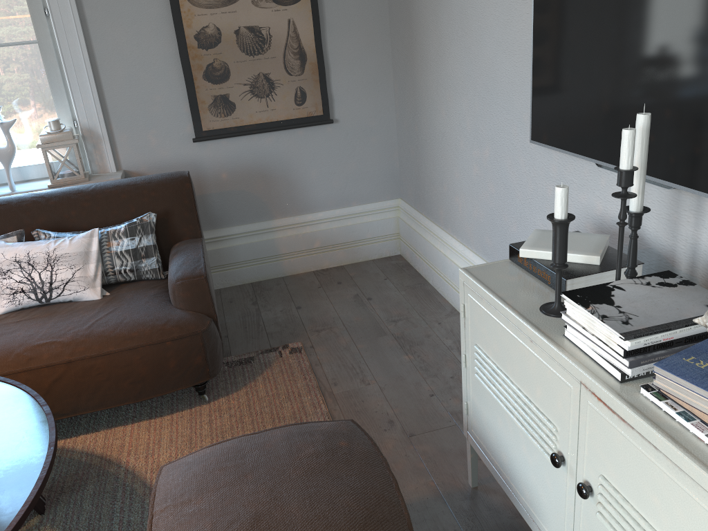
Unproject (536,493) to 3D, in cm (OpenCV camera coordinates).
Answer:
(44, 56, 149)

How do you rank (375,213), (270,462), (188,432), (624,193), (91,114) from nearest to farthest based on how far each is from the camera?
1. (624,193)
2. (270,462)
3. (188,432)
4. (91,114)
5. (375,213)

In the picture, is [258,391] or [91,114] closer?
[258,391]

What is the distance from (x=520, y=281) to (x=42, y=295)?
192 centimetres

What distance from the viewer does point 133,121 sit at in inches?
128

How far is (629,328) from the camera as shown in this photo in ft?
3.71

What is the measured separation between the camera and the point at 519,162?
7.60ft

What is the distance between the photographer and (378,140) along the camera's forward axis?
12.0 feet

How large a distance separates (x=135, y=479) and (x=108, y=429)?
0.37m

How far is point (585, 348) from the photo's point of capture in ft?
4.10

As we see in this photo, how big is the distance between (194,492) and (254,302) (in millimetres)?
2024

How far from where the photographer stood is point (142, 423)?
2.44m

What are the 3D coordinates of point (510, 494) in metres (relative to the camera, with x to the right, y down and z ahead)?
(0.42, 0.62, 1.65)

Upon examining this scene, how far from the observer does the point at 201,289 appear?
8.06 ft

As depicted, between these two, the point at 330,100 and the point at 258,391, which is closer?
the point at 258,391

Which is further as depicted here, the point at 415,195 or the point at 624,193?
the point at 415,195

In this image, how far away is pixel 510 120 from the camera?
2.33 meters

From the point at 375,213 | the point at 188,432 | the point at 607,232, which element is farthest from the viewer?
the point at 375,213

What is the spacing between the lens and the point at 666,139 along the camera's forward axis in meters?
1.52

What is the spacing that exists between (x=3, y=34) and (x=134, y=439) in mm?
2106

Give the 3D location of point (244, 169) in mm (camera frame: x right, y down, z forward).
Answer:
(-625, -528, 3498)

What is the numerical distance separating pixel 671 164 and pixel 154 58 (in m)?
2.60

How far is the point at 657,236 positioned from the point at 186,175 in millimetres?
2049
